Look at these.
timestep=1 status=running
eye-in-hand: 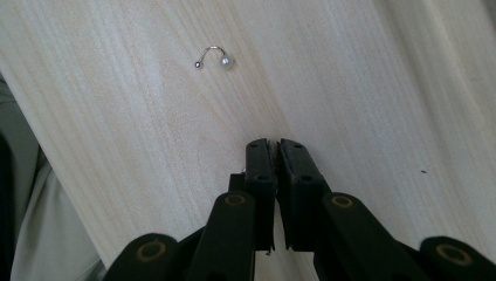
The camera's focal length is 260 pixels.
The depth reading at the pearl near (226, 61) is 106 millimeters.
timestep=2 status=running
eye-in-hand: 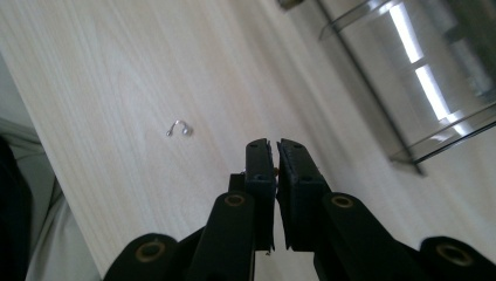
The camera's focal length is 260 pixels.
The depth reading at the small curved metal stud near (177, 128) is 166 millimeters.
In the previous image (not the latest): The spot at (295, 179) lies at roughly 69 millimeters from the camera.
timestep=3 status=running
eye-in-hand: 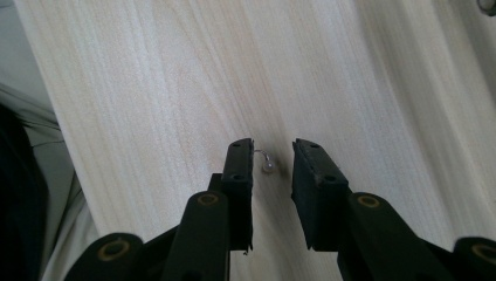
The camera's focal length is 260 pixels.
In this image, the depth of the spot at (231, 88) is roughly 121 millimeters.
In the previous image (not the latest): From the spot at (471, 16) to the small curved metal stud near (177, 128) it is 200 millimeters.
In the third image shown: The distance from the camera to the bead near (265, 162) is 121 millimeters.
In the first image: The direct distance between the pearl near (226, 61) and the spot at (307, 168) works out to 59 millimeters.
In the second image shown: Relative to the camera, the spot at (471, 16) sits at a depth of 160 millimeters.
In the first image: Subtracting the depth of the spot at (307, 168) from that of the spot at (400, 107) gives 34 millimeters.
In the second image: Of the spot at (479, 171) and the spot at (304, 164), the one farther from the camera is the spot at (479, 171).
